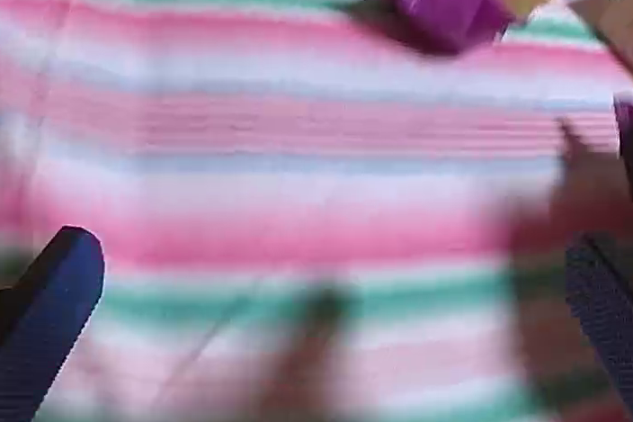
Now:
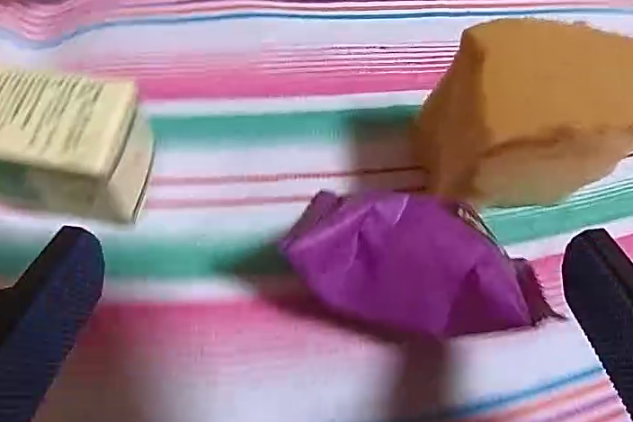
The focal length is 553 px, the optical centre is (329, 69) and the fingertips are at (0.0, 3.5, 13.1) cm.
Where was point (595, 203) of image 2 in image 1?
[543, 25]
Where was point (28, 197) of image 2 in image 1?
out of view
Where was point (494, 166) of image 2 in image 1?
out of view
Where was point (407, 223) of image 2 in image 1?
out of view
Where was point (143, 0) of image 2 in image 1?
out of view
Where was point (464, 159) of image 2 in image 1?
out of view
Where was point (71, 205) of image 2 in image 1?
out of view
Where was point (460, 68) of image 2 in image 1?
out of view
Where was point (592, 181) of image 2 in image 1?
[542, 3]
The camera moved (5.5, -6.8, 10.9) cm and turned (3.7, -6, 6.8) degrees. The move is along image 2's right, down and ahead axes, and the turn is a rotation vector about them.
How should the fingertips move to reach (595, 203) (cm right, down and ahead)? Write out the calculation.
In image 1: (543, 25)
Lens distortion: too large to triangulate
Depth by eye ≈ 17.1 cm
Right of the camera ≈ 9.2 cm
Down from the camera ≈ 4.6 cm
Offset = (right, down, depth) - fingertips = (9.2, 4.6, 17.1) - (0.0, 3.5, 13.1) = (9.2, 1.1, 4.0) cm
Is that point where the fingertips would close? no
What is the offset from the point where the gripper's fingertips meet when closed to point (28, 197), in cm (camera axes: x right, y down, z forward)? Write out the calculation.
In image 1: out of view, so can't triangulate
Depth by eye ≈ 14.1 cm
Right of the camera ≈ -8.8 cm
Down from the camera ≈ 3.7 cm
Offset = (right, down, depth) - fingertips = (-8.8, 3.7, 14.1) - (0.0, 3.5, 13.1) = (-8.8, 0.2, 1.0) cm
Is that point where the fingertips would close? no
